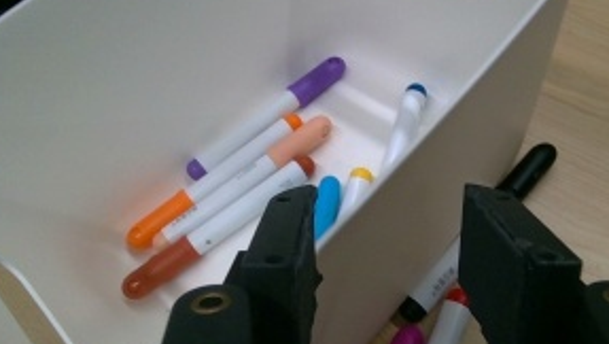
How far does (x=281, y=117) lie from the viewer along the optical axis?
1.039 ft

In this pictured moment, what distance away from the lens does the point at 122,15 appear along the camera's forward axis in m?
0.241

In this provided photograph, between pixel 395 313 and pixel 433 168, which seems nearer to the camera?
pixel 433 168

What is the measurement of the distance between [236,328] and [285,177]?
0.228m

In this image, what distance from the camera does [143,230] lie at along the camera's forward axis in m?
0.291

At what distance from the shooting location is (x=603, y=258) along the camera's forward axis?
0.766 feet

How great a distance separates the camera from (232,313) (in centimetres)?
6.7

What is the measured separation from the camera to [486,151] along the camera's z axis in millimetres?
195

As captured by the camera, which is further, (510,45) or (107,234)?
(107,234)

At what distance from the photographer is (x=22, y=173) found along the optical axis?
24.0 centimetres

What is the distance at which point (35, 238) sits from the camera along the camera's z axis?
24.5 cm

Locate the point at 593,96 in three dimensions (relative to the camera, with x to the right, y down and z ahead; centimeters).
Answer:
(19.0, -5.0, 28.8)

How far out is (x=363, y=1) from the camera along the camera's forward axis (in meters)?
0.295

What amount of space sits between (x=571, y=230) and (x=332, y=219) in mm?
136

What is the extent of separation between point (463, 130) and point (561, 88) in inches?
7.63

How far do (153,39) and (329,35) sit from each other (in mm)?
121

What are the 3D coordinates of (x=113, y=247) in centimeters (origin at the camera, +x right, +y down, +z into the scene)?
(-11.6, 4.7, 29.4)

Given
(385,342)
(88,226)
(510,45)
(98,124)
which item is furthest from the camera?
(88,226)

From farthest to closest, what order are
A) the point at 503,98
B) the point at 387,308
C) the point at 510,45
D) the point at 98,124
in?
the point at 98,124
the point at 387,308
the point at 503,98
the point at 510,45

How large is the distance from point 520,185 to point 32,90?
254 millimetres

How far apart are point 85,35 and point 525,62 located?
0.200 m

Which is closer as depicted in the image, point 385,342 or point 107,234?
point 385,342

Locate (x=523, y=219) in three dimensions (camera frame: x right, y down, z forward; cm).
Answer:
(3.9, 0.9, 7.9)
